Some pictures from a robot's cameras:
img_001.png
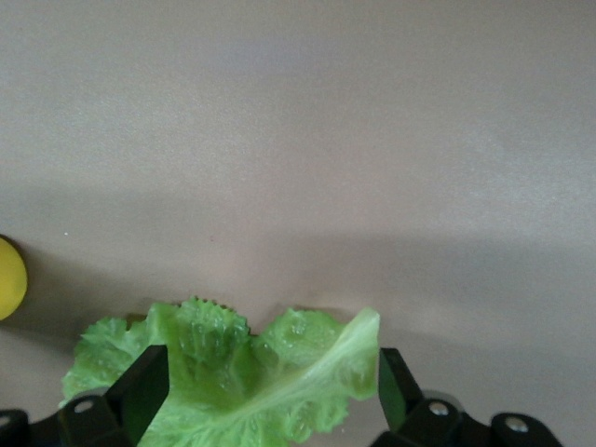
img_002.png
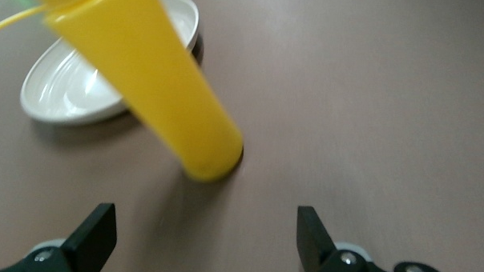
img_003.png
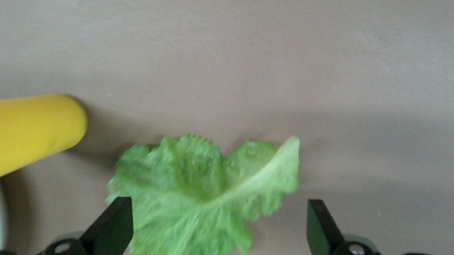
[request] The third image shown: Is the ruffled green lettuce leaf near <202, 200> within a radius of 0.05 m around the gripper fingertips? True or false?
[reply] False.
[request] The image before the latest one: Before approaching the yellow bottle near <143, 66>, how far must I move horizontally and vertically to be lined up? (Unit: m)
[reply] You'd go 0.029 m left and 0.077 m up.
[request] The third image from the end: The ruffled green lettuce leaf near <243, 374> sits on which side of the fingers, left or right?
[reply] The answer is left.
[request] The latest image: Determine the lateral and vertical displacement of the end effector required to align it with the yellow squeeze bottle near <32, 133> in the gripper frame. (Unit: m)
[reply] Slide 0.124 m left and 0.033 m up.
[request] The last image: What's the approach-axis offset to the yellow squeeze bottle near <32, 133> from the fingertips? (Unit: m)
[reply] About 0.032 m.
